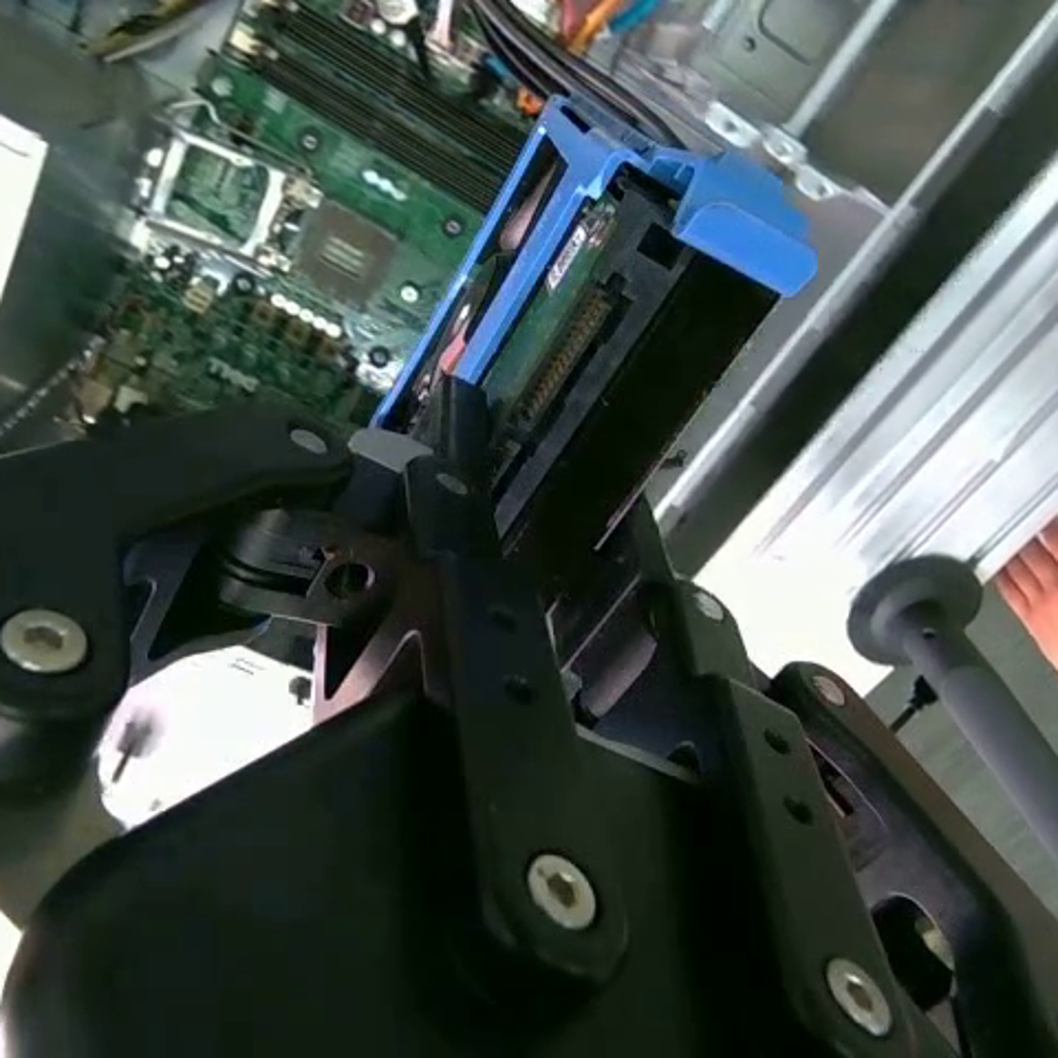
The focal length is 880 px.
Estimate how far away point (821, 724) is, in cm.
11.2
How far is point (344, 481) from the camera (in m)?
0.114
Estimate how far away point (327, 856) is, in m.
0.066
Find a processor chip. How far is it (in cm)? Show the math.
Pixel: (344, 258)
Edges: (304, 234), (385, 275)
Size in pixels = √((385 − 304)² + (275 − 234)²) = 91 px
True size ≈ 4.2 cm
Depth = focal length × true size ÷ size in pixels = 880 × 4.2 ÷ 91 = 40.6 cm
